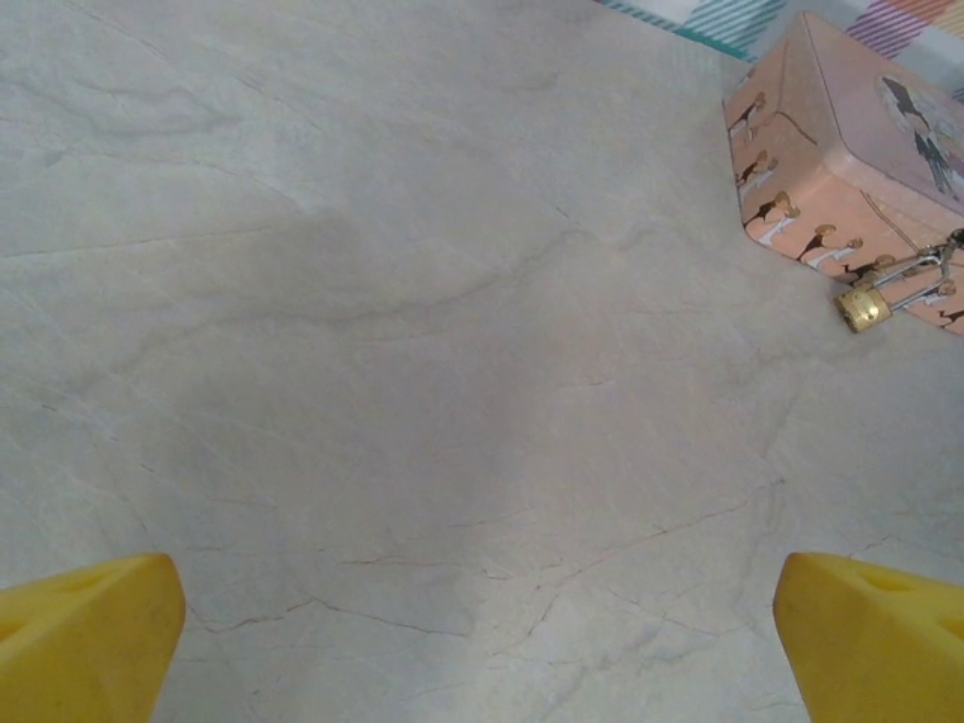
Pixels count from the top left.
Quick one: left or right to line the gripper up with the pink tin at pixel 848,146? right
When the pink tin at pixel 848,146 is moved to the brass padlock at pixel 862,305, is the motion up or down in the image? down
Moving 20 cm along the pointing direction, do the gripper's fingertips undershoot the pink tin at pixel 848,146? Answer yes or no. yes
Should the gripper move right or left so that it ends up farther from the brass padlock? left
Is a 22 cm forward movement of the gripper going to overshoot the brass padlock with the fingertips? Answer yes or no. no
